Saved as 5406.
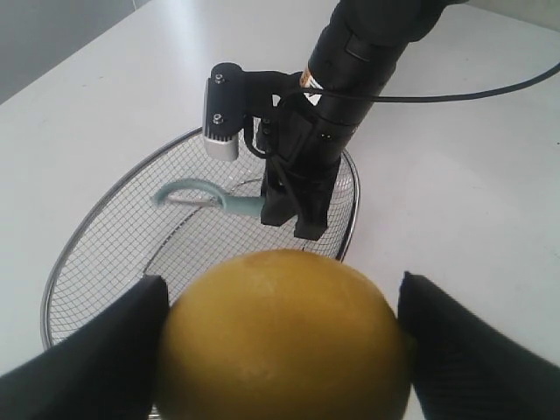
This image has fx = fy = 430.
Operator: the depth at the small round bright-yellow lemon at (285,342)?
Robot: 8.9 cm.
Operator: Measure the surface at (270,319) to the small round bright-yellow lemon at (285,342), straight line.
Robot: 0.6 cm.
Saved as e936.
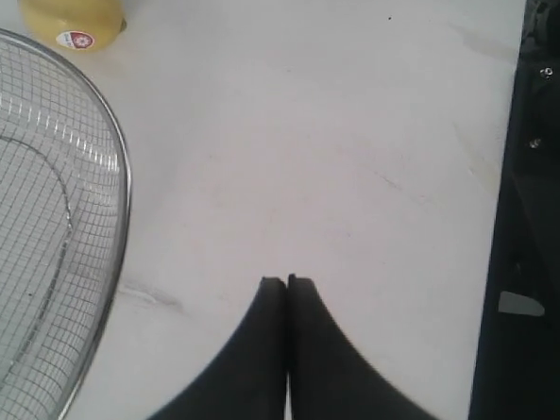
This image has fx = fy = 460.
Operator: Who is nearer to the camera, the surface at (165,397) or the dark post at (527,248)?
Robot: The surface at (165,397).
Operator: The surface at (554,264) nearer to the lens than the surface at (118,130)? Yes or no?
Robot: No.
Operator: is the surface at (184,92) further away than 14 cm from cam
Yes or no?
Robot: Yes.
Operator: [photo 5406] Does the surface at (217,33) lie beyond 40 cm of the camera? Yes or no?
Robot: Yes.
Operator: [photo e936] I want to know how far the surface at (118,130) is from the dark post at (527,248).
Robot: 30.5 cm.
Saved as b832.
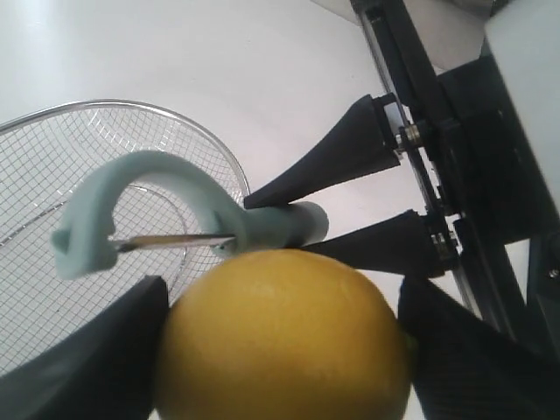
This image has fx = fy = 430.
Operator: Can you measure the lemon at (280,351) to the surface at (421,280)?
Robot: 4.5 cm.
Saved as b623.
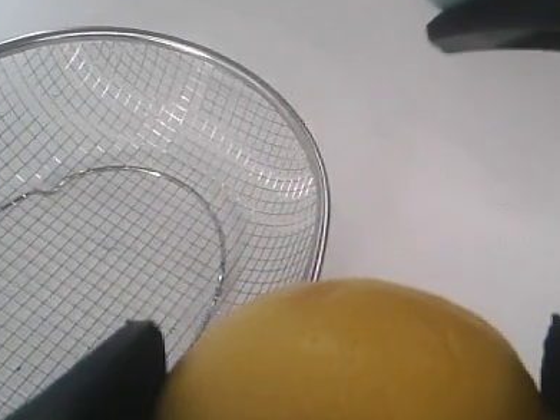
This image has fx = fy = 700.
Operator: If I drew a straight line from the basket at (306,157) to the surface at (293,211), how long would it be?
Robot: 2.8 cm.
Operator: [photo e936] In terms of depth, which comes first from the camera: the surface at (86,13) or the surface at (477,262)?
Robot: The surface at (86,13).
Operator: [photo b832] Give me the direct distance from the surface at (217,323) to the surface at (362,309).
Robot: 3.2 cm.
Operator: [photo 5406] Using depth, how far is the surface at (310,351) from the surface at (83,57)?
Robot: 68.8 cm.
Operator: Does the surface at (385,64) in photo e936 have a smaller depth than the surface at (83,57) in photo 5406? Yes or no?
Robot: Yes.
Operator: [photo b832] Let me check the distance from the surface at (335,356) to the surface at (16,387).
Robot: 5.6 cm.
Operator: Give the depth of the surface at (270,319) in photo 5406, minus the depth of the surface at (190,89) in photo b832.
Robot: -39.7 cm.
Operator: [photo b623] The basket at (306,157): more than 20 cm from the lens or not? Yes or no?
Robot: Yes.
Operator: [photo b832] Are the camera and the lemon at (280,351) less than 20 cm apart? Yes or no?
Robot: Yes.
